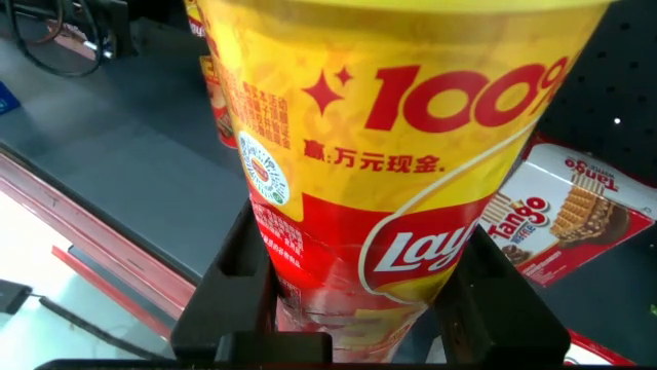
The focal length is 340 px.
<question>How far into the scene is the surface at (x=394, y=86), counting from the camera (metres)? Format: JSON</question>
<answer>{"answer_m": 0.044}</answer>
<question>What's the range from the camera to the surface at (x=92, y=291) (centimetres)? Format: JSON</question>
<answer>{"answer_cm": 120.5}</answer>
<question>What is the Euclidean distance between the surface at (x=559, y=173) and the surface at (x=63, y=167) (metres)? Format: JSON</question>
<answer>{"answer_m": 0.543}</answer>
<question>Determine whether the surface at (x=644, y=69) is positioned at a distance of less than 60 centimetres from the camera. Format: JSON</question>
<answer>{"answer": true}</answer>
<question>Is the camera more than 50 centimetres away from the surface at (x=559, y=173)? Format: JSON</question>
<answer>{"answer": false}</answer>
